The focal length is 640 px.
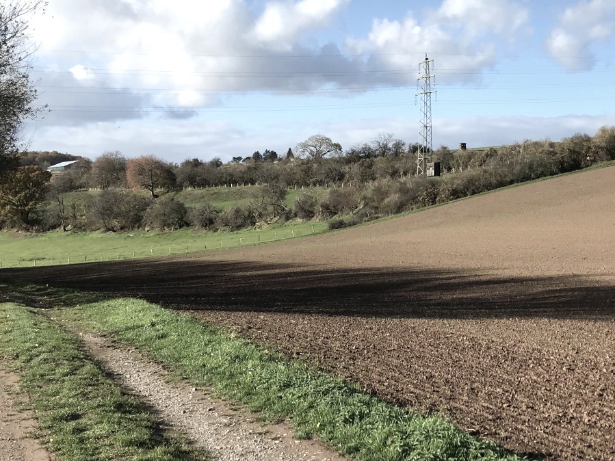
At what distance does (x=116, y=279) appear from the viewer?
102 feet

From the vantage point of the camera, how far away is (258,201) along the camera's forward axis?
80288 mm

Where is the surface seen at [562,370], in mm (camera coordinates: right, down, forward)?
(3710, 2040, 8870)

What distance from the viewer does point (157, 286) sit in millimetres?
25684

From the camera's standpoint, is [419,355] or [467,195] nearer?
[419,355]

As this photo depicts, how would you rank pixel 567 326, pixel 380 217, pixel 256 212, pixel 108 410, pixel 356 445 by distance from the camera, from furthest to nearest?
1. pixel 256 212
2. pixel 380 217
3. pixel 567 326
4. pixel 108 410
5. pixel 356 445

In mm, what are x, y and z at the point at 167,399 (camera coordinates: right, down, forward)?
(-1464, 1800, 7036)

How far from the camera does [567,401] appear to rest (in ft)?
23.5

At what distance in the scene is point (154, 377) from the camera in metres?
8.04

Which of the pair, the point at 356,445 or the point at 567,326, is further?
the point at 567,326

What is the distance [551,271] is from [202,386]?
71.7 ft

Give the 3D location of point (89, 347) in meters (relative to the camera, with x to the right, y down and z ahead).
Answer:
(-3.24, 1.77, 10.07)

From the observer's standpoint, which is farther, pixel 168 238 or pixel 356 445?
pixel 168 238

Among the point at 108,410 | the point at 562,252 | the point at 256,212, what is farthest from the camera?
the point at 256,212

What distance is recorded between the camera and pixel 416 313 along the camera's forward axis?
1648 centimetres

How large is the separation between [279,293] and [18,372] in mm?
14460

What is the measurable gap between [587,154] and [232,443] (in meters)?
70.4

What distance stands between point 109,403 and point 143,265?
1503 inches

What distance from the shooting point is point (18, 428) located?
6.10 m

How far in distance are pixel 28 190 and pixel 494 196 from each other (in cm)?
5076

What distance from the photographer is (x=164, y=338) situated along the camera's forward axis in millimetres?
10500

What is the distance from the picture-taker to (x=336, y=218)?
68.2 meters

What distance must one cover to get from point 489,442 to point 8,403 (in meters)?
4.81
